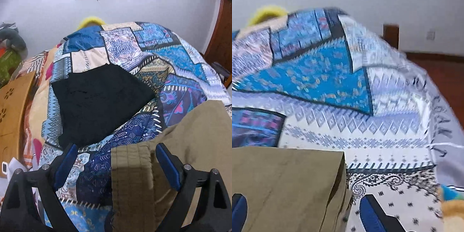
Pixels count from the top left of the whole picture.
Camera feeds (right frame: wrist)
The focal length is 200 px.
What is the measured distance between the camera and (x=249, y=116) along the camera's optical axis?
27.0cm

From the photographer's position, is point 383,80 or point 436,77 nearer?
point 383,80

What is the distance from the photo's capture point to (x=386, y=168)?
26.4cm

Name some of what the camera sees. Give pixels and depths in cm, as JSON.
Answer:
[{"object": "patchwork bedspread", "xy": [371, 136], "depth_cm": 31.1}, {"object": "pants", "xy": [271, 182], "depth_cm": 18.7}]

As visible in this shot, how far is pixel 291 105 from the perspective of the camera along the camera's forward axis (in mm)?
311

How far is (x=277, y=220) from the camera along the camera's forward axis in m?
0.153

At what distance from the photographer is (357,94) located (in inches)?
15.02

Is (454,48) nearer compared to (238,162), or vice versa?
(238,162)

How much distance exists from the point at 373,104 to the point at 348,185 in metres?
0.170

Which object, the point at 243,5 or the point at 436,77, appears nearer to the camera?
the point at 243,5

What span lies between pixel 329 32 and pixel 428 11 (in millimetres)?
1300

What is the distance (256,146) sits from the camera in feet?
0.745

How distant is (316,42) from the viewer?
0.526 m

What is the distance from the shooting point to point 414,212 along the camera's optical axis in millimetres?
195

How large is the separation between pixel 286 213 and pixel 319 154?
0.292 feet

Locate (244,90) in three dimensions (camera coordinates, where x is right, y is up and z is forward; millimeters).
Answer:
(-181, 52, 313)

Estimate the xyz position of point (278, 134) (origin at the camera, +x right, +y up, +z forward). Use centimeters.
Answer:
(-10.0, -2.5, 26.9)

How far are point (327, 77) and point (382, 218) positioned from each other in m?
0.331
